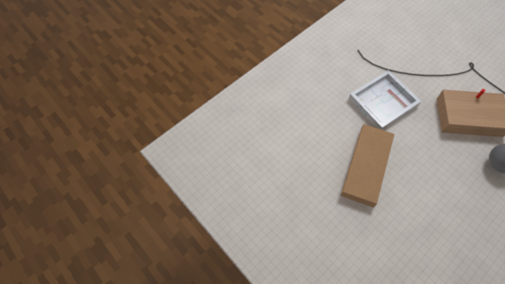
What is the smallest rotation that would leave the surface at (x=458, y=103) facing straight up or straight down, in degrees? 0 deg
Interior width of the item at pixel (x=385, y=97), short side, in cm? 8.6 cm
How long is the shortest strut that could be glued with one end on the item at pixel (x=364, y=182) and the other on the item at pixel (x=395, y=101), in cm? 0.8 cm
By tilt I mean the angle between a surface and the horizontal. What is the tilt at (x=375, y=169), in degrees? 0 deg
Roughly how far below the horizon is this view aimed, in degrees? 63 deg
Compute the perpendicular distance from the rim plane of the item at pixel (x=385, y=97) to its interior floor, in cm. 1.3 cm
